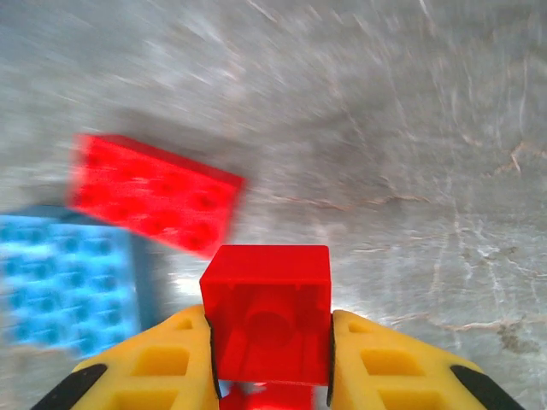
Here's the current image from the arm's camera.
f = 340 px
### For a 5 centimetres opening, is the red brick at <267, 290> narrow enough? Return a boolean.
True

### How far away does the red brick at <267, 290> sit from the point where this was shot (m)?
Maybe 0.07 metres.

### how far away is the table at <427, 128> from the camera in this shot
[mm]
122 millimetres or so.

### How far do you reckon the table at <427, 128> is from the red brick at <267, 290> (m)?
Somewhere around 0.09 metres.

